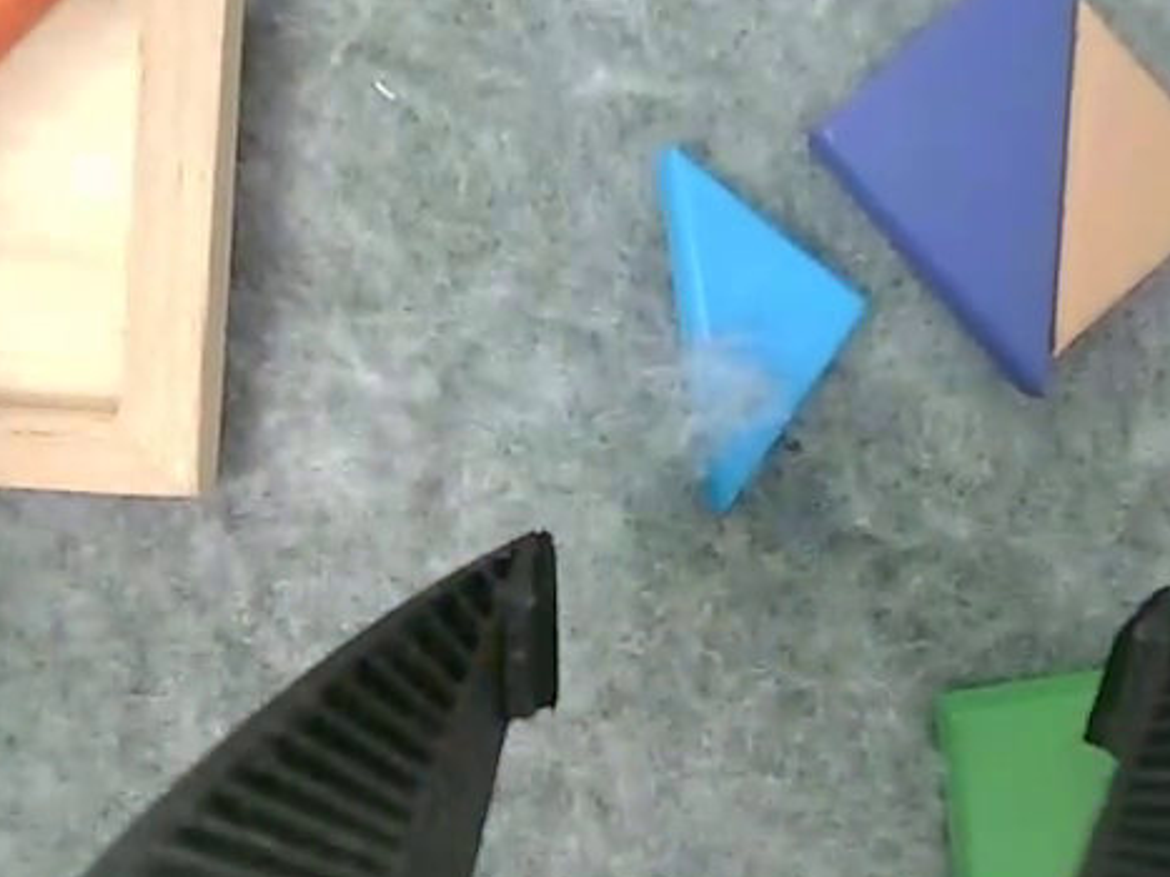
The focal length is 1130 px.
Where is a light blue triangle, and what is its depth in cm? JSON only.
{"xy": [747, 316], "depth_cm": 14.6}
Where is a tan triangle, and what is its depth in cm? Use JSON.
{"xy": [1136, 179], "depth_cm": 15.1}
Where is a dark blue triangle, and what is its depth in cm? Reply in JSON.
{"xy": [975, 156], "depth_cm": 15.0}
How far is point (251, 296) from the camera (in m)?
0.151
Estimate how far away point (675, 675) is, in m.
0.157
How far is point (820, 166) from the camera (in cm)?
15.5
